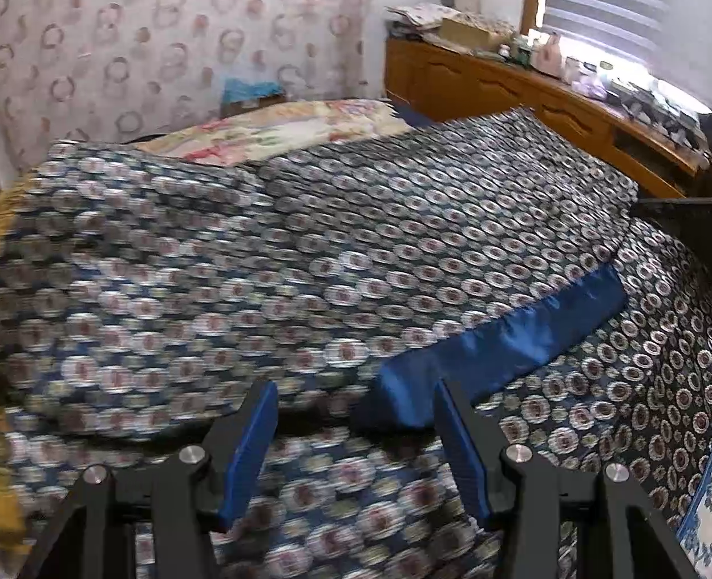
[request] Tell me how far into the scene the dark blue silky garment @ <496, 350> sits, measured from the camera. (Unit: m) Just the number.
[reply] 0.18
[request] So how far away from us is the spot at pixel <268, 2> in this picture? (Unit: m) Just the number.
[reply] 1.38
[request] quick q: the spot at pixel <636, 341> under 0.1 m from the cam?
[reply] No
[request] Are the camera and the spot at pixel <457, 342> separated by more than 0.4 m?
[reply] No
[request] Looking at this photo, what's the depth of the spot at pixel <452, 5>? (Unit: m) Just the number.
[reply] 1.60
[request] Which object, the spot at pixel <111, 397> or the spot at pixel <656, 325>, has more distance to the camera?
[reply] spot at pixel <656, 325>
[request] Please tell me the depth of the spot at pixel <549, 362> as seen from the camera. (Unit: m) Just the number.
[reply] 0.17
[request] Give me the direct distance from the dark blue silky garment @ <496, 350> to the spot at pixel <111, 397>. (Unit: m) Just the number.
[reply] 0.20
